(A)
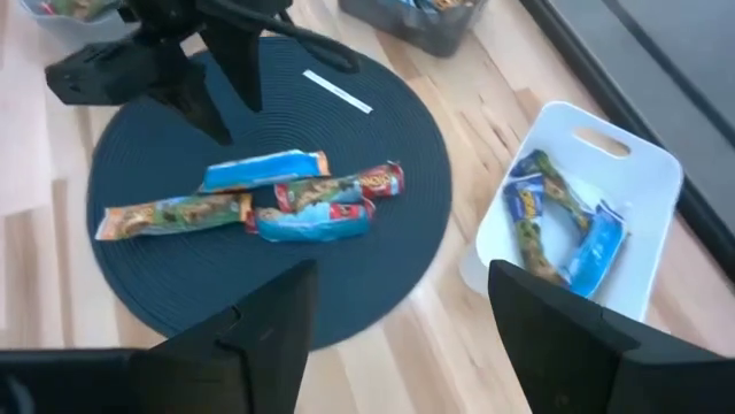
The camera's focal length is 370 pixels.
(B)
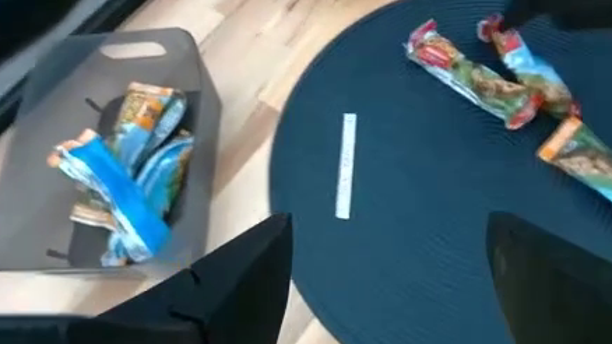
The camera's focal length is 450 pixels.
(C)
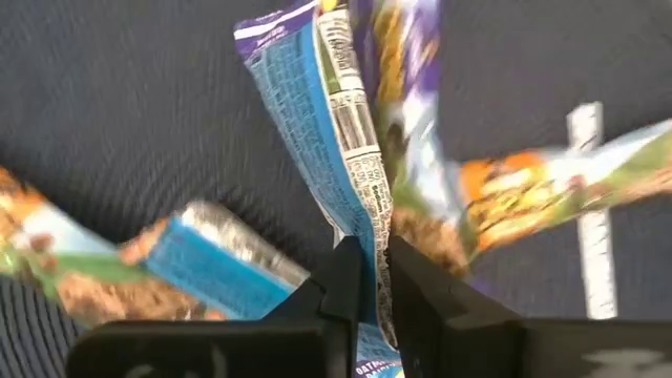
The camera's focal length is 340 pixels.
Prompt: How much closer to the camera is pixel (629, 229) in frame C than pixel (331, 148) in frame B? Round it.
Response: 25 cm

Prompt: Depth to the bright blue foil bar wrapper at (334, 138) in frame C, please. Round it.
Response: About 9 cm

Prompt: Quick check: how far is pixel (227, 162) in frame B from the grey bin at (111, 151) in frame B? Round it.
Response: About 9 cm

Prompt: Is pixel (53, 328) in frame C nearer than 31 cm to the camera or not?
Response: Yes

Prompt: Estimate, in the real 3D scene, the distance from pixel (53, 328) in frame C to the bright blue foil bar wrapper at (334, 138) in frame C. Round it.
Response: About 16 cm

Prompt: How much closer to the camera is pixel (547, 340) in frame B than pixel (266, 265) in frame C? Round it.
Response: 5 cm

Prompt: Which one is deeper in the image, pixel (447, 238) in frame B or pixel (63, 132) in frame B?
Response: Pixel (63, 132) in frame B

